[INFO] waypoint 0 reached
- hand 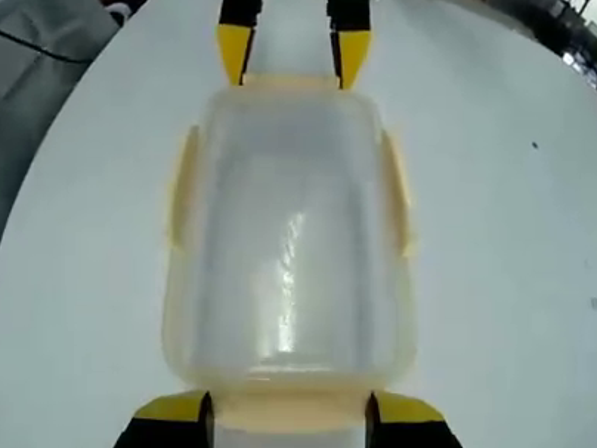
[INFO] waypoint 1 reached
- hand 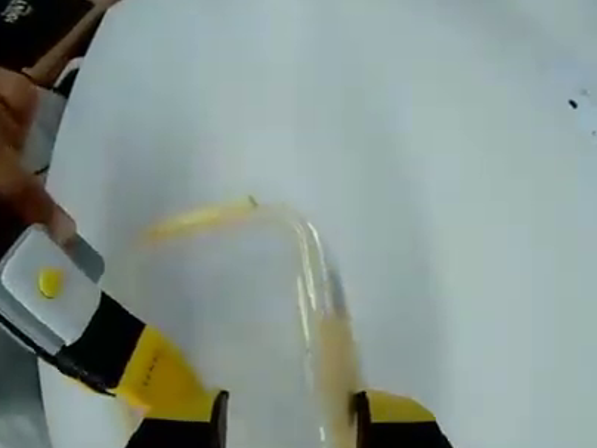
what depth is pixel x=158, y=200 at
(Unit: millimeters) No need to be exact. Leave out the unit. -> 243
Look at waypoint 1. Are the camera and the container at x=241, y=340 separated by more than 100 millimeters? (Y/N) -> Y
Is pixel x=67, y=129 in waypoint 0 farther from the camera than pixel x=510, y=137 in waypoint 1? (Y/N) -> Y
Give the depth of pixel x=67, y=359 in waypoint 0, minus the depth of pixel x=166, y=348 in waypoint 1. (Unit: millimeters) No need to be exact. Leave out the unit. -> 71
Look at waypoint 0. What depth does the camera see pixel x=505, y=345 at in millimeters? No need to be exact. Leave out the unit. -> 193
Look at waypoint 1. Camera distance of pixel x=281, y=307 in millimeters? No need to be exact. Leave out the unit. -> 196
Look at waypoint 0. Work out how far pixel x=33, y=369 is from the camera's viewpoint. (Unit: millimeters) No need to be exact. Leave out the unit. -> 150
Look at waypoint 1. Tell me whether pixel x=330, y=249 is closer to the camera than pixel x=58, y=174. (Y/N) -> Y
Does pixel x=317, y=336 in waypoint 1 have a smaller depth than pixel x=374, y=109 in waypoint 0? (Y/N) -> Y
